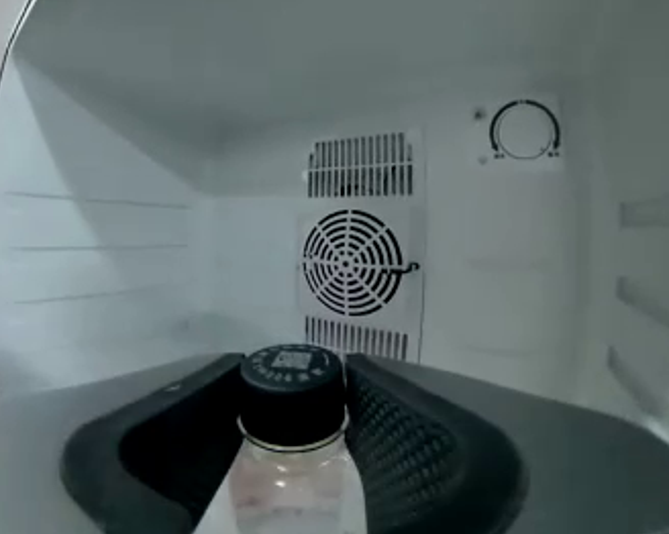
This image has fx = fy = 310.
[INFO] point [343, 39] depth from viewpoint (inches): 5.5
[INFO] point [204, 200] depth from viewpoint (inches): 11.9
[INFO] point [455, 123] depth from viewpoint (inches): 7.8
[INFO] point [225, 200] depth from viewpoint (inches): 11.7
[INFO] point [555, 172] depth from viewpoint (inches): 6.9
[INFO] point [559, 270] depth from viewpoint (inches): 7.3
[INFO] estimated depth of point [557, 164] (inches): 6.8
